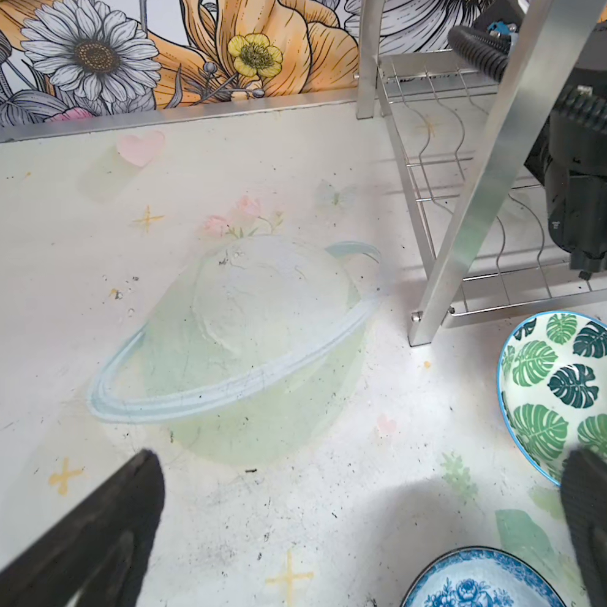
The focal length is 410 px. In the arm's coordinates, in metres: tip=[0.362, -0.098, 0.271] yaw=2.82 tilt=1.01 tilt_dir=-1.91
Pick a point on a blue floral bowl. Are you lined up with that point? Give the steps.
Blue floral bowl: pixel (482, 587)
Where the gripper would land if lowered vertically: (353, 503)
Error right in the image ~ 0.088 m
Error up in the image ~ -0.048 m
Image right, in the arm's axes = (cos(yaw), sin(yaw)) = (cos(2.82), sin(2.82)) = (-0.949, 0.316)
Image up, in the arm's axes = (-sin(yaw), cos(yaw)) = (-0.316, -0.949)
Move = error right * image right + error up * image up = 0.088 * (-0.949, 0.316) + (-0.048) * (-0.316, -0.949) = (-0.068, 0.073) m
Target = tip + move = (0.362, -0.098) + (-0.068, 0.073) = (0.294, -0.025) m
Distance to move = sqrt((-0.068)**2 + 0.073**2) = 0.100 m
Lined up (within 0.02 m)? 0.100 >= 0.02, so no
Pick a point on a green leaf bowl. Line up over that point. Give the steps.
Green leaf bowl: pixel (582, 398)
Where the gripper would land if lowered vertically: (353, 503)
Error right in the image ~ 0.192 m
Error up in the image ~ 0.069 m
Image right, in the arm's axes = (cos(yaw), sin(yaw)) = (cos(2.82), sin(2.82)) = (-0.949, 0.316)
Image up, in the arm's axes = (-sin(yaw), cos(yaw)) = (-0.316, -0.949)
Move = error right * image right + error up * image up = 0.192 * (-0.949, 0.316) + 0.069 * (-0.316, -0.949) = (-0.204, -0.005) m
Target = tip + move = (0.362, -0.098) + (-0.204, -0.005) = (0.158, -0.103) m
Distance to move = sqrt((-0.204)**2 + (-0.005)**2) = 0.204 m
Lined up before the move (within 0.02 m)? 0.204 >= 0.02, so no
